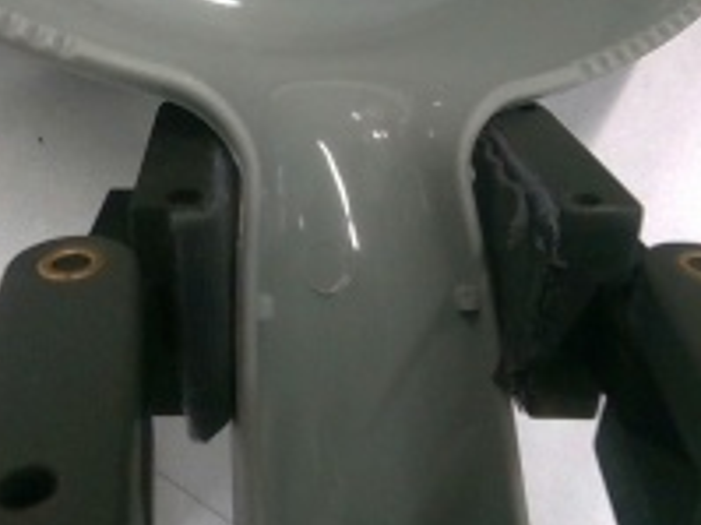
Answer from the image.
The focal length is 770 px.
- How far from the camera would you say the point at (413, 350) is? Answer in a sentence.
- The range from the camera to the point at (413, 350) is 8.7 cm.
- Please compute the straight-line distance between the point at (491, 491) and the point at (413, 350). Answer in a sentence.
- The estimated distance from the point at (413, 350) to the point at (491, 491) is 1.7 cm.
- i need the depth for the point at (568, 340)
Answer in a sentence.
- The picture puts the point at (568, 340) at a depth of 8.5 cm.
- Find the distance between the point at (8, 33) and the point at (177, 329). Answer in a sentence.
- The Euclidean distance from the point at (8, 33) to the point at (177, 329) measures 3.7 cm.
